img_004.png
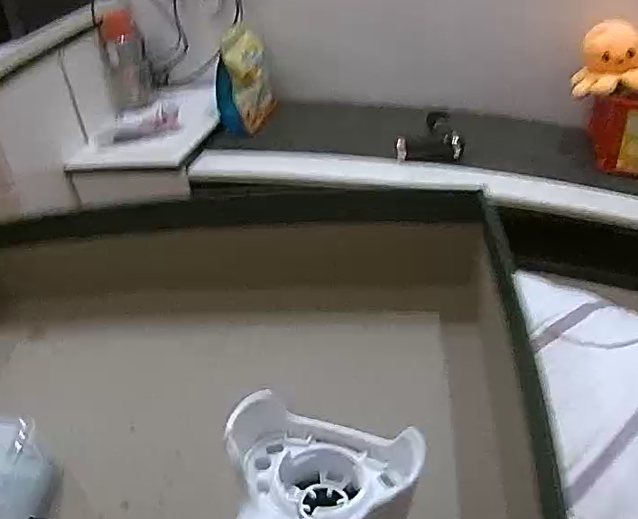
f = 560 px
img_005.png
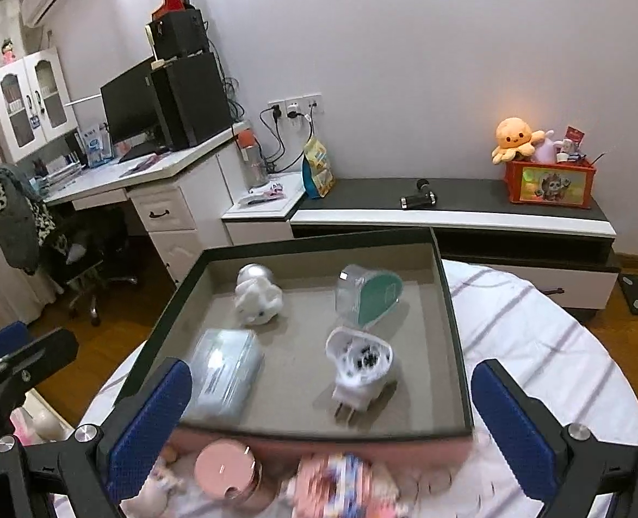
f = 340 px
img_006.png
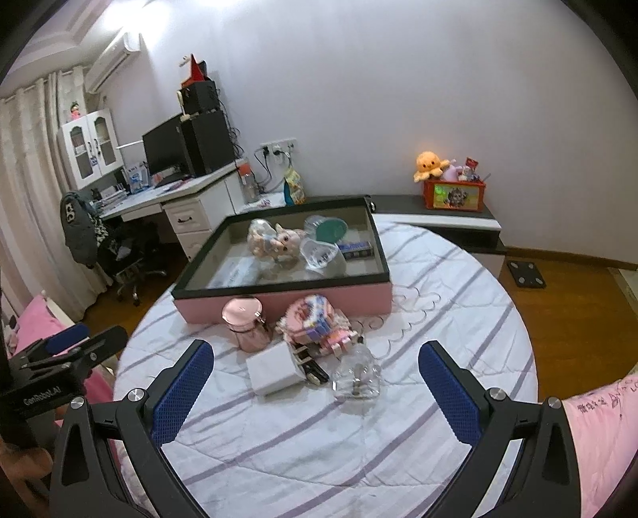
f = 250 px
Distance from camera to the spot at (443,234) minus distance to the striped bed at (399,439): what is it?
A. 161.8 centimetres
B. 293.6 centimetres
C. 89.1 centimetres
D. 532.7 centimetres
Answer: C
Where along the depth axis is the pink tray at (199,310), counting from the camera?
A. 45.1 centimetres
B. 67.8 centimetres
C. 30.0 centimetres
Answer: C
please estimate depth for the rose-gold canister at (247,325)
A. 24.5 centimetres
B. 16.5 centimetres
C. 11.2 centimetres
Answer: A
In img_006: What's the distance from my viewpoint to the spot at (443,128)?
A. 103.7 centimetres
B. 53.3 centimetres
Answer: A
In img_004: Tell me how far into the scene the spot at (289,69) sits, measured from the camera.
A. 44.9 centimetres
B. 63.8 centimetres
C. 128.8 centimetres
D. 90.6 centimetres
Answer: C
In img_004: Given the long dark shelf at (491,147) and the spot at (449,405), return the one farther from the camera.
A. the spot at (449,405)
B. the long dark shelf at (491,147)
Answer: B
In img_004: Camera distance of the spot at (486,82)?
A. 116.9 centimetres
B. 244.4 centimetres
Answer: A
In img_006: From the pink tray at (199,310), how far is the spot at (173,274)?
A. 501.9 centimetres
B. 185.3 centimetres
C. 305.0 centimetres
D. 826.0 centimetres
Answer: B
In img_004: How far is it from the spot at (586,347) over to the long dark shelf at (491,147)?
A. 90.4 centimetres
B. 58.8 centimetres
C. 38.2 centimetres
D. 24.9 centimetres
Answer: A
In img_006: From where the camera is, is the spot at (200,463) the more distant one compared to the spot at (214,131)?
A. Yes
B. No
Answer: B
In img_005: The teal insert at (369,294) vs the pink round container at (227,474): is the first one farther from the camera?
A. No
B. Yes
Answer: B
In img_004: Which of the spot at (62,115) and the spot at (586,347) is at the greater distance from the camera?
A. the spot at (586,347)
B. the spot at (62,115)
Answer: B
